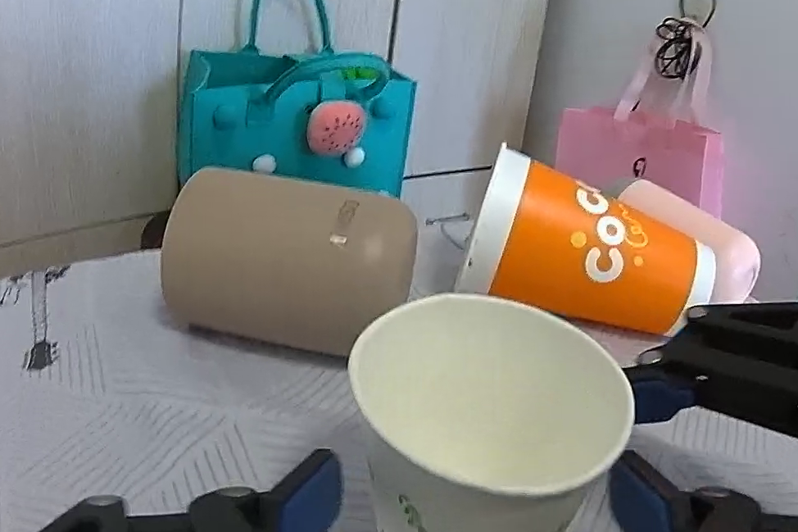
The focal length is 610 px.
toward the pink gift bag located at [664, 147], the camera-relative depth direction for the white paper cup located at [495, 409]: farther
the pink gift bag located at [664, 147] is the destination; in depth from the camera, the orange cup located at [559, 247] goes farther
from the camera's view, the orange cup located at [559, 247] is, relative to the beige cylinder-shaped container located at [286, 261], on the right.
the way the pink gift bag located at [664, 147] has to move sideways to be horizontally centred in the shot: left.
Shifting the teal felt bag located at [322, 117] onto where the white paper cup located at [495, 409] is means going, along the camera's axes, 18 cm right, 26 cm down and 49 cm back.
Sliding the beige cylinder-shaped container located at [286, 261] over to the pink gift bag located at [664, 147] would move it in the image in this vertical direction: up.
